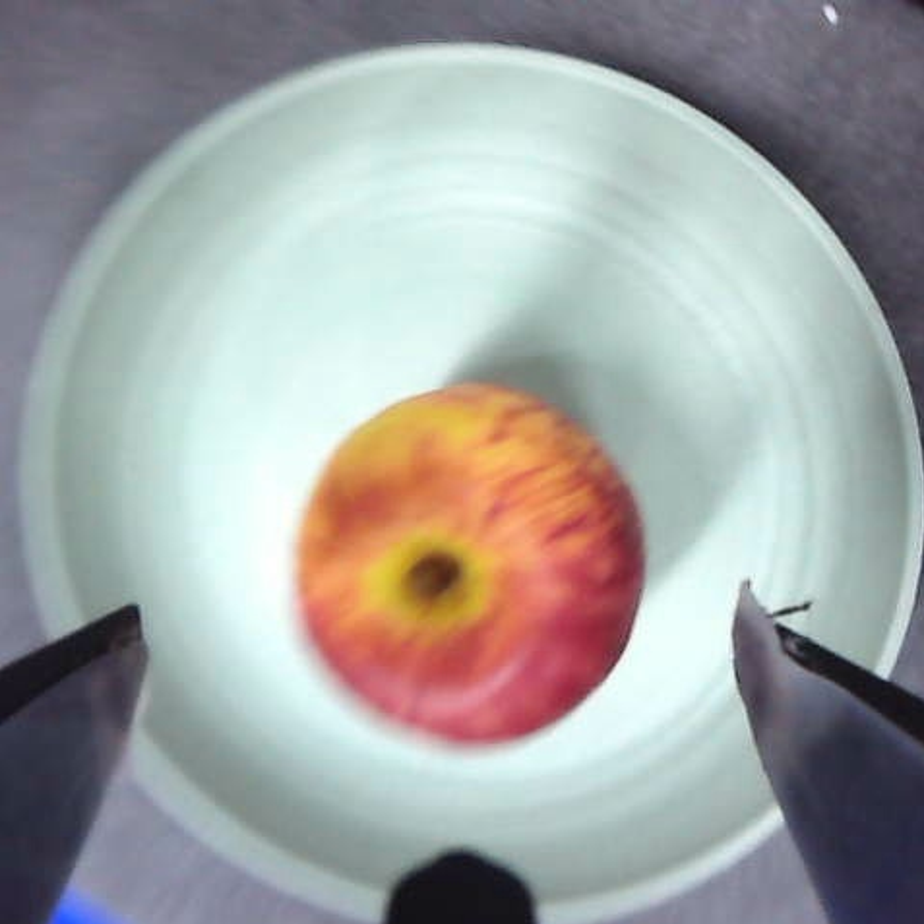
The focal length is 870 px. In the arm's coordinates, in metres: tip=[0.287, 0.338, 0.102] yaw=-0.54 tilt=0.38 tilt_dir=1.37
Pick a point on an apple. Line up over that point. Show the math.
Apple: pixel (473, 531)
Where the gripper would land: (461, 606)
Offset right in the picture ≈ 0.002 m
Offset up in the picture ≈ 0.014 m
Picture right, in the arm's axes = (cos(yaw), sin(yaw)) = (cos(-0.54), sin(-0.54)) = (0.858, -0.514)
Picture up, in the arm's axes = (-sin(yaw), cos(yaw)) = (0.514, 0.858)
Move = offset right * picture right + offset up * picture up = 0.002 * (0.858, -0.514) + 0.014 * (0.514, 0.858) = (0.009, 0.011) m
New position = tip + move = (0.287, 0.338) + (0.009, 0.011) = (0.296, 0.349) m
Distance to move = sqrt(0.009^2 + 0.011^2) = 0.014 m
Lined up already (within 0.02 m)? 0.014 < 0.02, so yes
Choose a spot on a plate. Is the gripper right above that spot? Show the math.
Plate: pixel (396, 223)
Where the gripper would land: (461, 606)
Offset right in the picture ≈ -0.022 m
Offset up in the picture ≈ 0.082 m
Picture right, in the arm's axes = (cos(yaw), sin(yaw)) = (cos(-0.54), sin(-0.54)) = (0.858, -0.514)
Picture up, in the arm's axes = (-sin(yaw), cos(yaw)) = (0.514, 0.858)
Move = offset right * picture right + offset up * picture up = -0.022 * (0.858, -0.514) + 0.082 * (0.514, 0.858) = (0.023, 0.082) m
New position = tip + move = (0.287, 0.338) + (0.023, 0.082) = (0.310, 0.420) m
Distance to move = sqrt(0.023^2 + 0.082^2) = 0.085 m
Lined up (within 0.02 m)? 0.085 >= 0.02, so no
